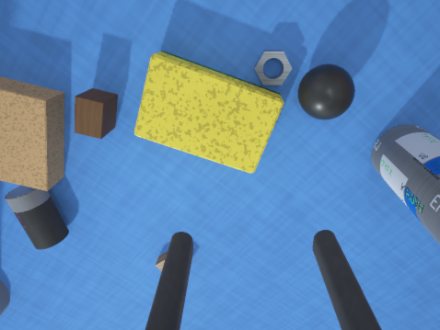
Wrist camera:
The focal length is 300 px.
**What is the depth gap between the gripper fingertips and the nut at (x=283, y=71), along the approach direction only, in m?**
~0.114 m

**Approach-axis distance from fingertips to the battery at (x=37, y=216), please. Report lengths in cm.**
~11.1 cm

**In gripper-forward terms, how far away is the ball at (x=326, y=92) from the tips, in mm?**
~84 mm

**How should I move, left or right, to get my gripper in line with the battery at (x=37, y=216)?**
left

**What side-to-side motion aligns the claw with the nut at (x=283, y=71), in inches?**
right 1.2 in

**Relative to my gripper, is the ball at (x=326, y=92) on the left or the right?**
right

